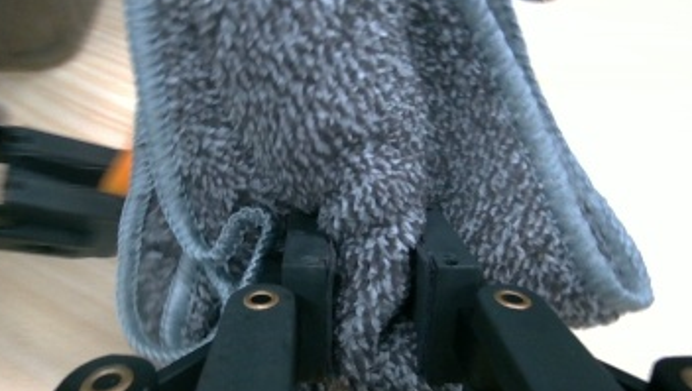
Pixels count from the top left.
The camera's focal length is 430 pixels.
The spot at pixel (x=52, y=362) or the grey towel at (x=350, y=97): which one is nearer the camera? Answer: The grey towel at (x=350, y=97) sits closer.
